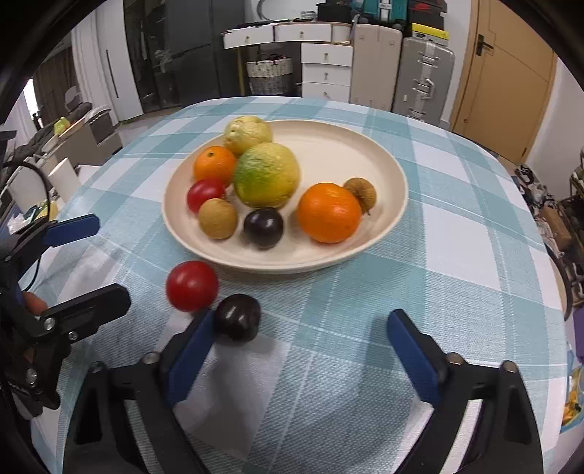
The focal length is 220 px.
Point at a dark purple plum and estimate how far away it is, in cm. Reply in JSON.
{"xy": [264, 228], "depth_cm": 13.8}
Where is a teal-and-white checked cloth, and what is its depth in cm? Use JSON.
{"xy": [456, 233], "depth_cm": 16.7}
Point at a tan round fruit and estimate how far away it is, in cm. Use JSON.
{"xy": [218, 219], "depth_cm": 14.1}
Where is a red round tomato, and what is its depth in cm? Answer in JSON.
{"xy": [192, 285], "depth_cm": 10.9}
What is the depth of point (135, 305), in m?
0.124
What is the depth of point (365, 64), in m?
1.106
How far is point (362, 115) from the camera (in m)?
0.328
